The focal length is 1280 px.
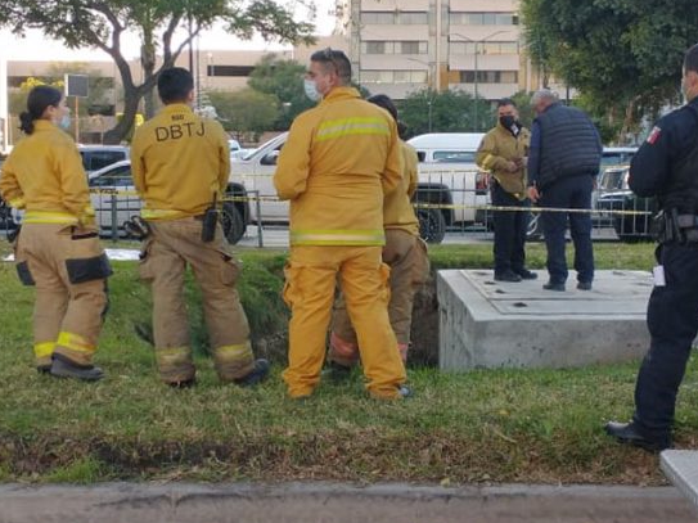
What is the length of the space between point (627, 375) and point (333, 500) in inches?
110

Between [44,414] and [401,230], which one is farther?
[401,230]

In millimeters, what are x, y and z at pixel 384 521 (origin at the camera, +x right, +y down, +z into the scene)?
(154, 1113, 5469)

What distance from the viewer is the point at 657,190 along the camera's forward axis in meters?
5.52

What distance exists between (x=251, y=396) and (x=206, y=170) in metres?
1.26

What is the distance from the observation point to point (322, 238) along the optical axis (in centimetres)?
649

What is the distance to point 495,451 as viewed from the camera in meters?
5.89

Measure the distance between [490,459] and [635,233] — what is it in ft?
39.6

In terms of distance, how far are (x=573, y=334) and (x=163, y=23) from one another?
99.3ft

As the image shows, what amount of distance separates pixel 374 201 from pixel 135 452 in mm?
1786

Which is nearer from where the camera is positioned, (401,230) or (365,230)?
(365,230)

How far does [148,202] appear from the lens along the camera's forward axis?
712 cm

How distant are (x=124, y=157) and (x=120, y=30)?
14.9m

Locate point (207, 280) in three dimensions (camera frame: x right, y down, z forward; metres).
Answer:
(-0.79, 0.11, 7.18)

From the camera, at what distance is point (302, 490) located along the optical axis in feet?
18.2

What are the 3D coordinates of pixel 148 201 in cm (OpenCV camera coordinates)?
(-111, -34, 710)

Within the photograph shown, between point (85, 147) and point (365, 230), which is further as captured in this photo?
point (85, 147)

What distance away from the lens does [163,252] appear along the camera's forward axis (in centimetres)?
708

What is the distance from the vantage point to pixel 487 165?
10671 millimetres

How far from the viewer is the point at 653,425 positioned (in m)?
5.78

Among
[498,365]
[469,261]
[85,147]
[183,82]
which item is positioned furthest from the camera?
[85,147]

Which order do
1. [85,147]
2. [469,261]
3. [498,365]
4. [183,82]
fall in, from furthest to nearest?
[85,147], [469,261], [498,365], [183,82]

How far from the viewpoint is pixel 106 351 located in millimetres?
8493
